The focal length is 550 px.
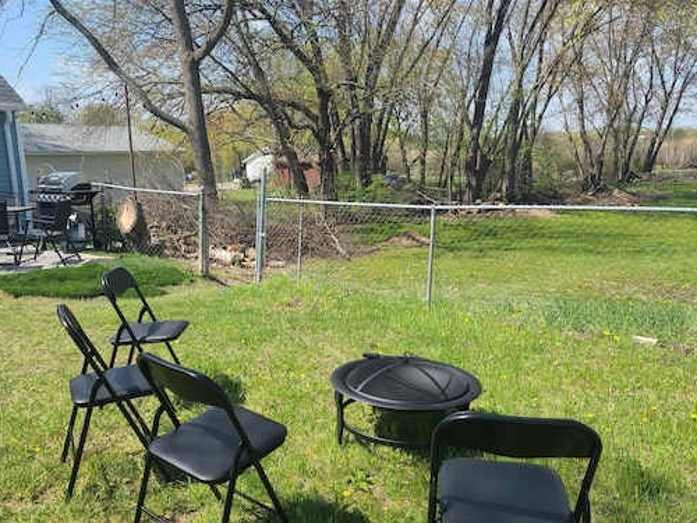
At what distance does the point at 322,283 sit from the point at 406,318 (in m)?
1.99

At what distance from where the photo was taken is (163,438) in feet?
7.72

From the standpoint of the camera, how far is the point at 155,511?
8.51ft

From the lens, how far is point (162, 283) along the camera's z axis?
802cm

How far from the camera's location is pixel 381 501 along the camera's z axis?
2.73m

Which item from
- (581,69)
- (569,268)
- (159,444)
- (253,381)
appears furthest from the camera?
(581,69)

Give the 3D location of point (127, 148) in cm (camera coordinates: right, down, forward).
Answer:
(-1160, -591, 2898)

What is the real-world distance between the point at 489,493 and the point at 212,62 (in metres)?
13.2

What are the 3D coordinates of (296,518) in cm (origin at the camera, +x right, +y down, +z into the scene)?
(-24, 120, 254)

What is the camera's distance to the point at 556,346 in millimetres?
4958

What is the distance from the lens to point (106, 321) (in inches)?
227

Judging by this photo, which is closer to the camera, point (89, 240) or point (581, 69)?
point (89, 240)

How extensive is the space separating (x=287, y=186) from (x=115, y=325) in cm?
1366

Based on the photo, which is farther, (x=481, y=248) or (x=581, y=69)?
(x=581, y=69)

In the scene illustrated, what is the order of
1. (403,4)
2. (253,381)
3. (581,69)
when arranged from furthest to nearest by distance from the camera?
(581,69) > (403,4) > (253,381)

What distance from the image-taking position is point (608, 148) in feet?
121

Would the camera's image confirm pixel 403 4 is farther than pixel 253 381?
Yes

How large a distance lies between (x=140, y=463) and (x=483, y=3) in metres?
18.7

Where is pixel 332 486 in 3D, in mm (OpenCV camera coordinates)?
(-84, 1165, 2828)

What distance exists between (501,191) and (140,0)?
1543cm

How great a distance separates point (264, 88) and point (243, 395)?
1084cm

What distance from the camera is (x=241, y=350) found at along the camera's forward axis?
4.82 meters

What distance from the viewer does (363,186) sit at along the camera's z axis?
15.6 metres
